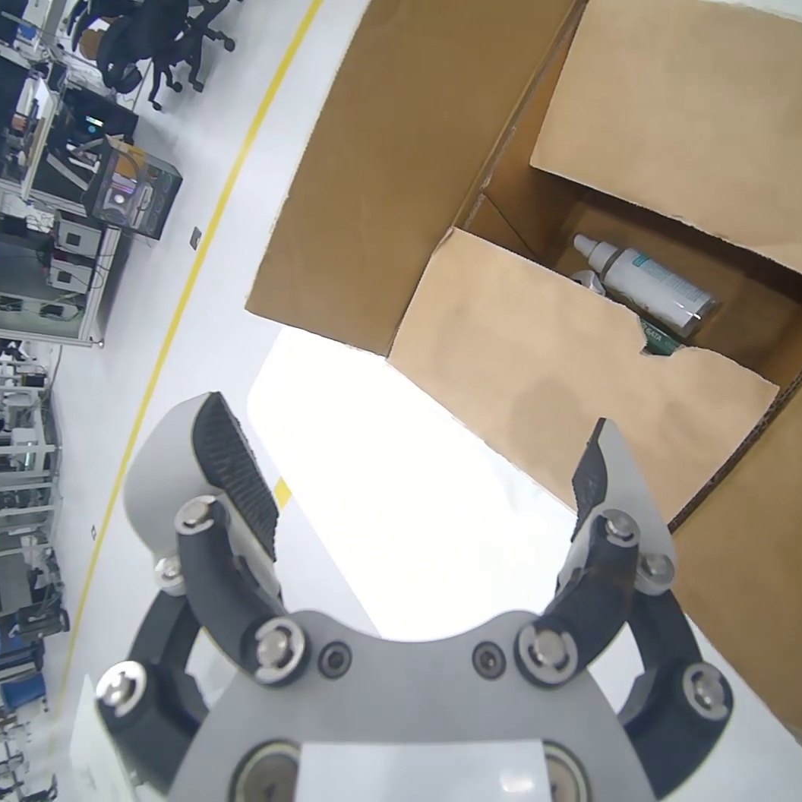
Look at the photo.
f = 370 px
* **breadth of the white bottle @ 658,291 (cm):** 3.7
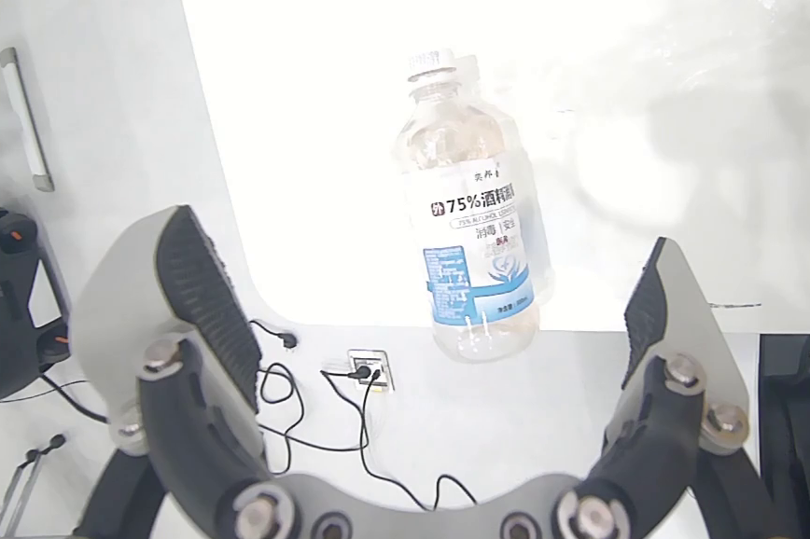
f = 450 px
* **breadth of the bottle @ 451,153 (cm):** 6.0
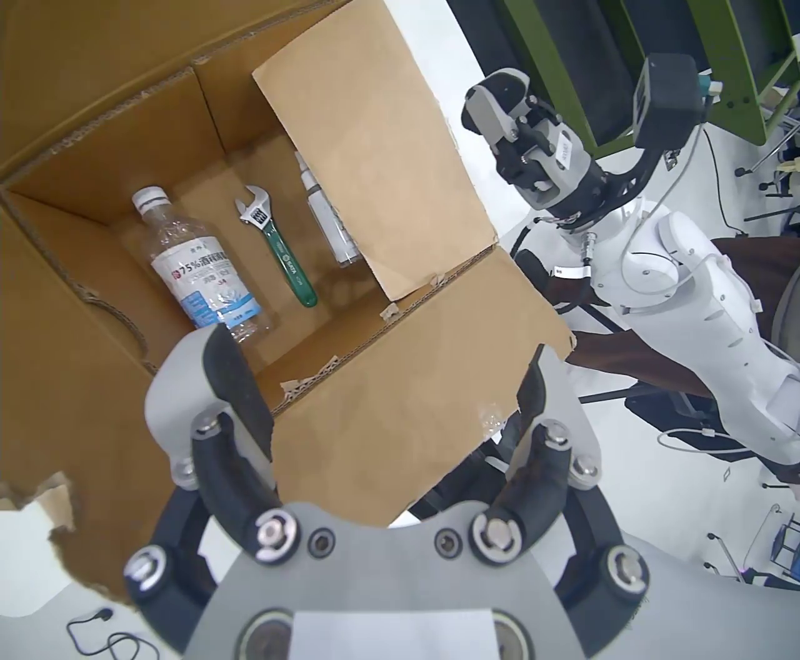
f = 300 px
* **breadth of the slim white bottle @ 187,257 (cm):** 6.5
